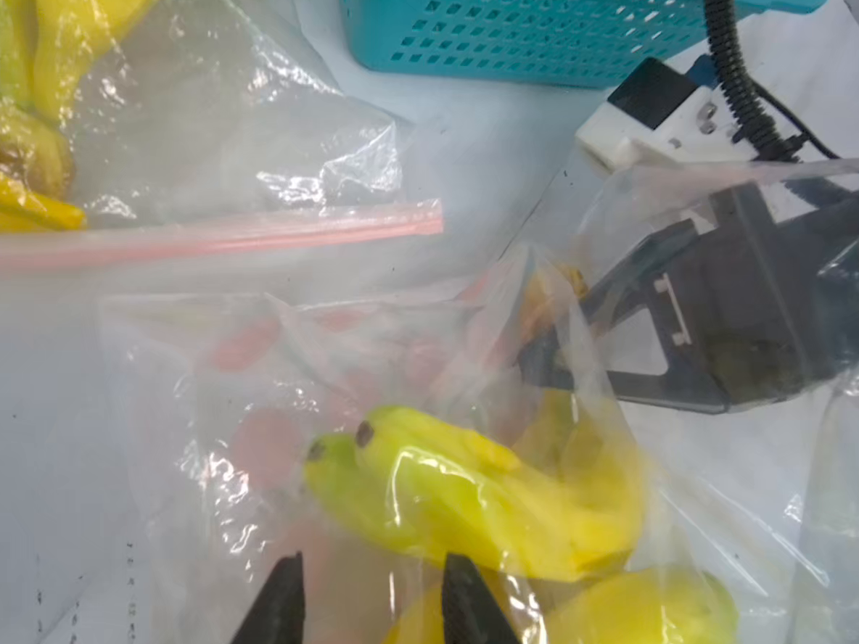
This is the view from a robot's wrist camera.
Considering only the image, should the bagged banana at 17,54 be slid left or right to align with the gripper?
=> Right.
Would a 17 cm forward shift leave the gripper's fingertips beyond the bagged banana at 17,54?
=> Yes.
